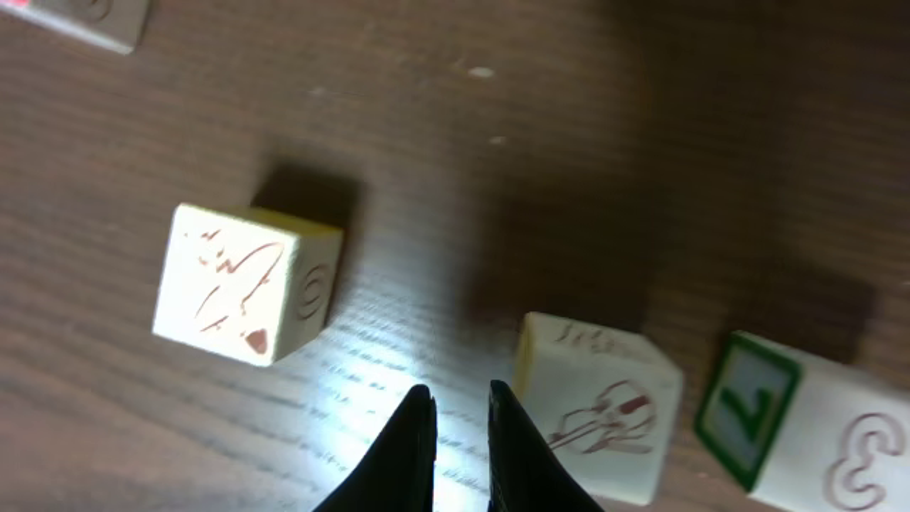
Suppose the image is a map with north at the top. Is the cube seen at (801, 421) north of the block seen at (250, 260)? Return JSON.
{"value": "no"}

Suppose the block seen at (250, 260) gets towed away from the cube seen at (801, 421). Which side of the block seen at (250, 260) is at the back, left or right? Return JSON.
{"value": "right"}

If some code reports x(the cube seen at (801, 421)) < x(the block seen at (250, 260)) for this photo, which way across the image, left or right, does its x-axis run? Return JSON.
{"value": "left"}

